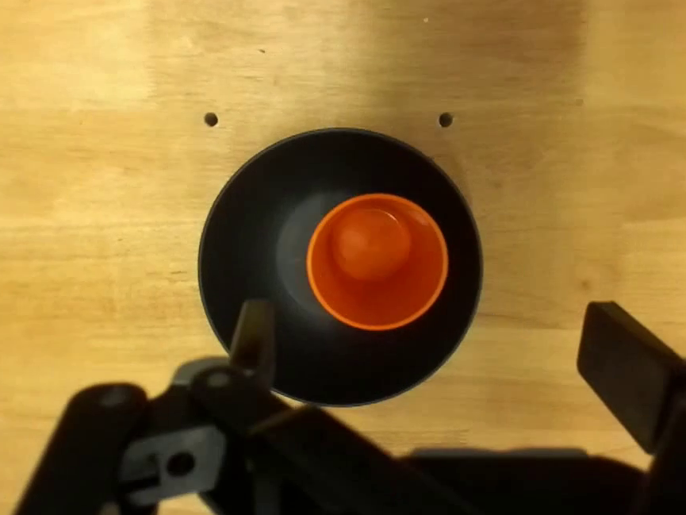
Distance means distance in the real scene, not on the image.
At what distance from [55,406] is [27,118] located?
22.0cm

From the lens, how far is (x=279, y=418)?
0.10 metres

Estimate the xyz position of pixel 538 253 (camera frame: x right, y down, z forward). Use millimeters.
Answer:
(137, -3, 413)

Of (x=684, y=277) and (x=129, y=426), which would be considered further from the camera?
(x=684, y=277)

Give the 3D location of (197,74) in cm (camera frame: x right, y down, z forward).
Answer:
(-10.0, -12.5, 39.7)

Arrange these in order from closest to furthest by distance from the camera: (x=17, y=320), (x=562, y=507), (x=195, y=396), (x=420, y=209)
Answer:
1. (x=562, y=507)
2. (x=195, y=396)
3. (x=420, y=209)
4. (x=17, y=320)

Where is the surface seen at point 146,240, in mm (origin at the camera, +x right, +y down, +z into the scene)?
(-144, -12, 421)

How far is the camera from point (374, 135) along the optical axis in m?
0.33

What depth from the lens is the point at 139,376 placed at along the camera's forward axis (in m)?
0.44

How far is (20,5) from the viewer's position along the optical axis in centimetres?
39.2

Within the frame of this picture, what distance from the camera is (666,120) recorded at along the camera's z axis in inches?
15.46

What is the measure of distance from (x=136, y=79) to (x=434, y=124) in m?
0.21

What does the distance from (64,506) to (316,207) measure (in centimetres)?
33.3

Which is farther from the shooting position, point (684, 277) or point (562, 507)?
point (684, 277)

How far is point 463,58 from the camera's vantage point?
1.277 feet

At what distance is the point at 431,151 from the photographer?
1.318 ft

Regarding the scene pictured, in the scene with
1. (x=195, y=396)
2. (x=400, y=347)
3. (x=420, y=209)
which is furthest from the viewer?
(x=400, y=347)

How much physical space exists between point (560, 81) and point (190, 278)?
29.0cm

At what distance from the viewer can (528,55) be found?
1.271 feet

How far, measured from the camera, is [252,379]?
11.6 centimetres

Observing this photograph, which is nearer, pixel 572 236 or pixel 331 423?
pixel 331 423

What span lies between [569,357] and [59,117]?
0.40 meters

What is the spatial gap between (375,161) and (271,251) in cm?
10.1
